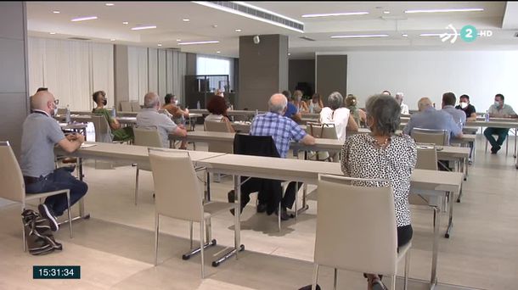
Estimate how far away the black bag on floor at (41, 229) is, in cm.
337.3
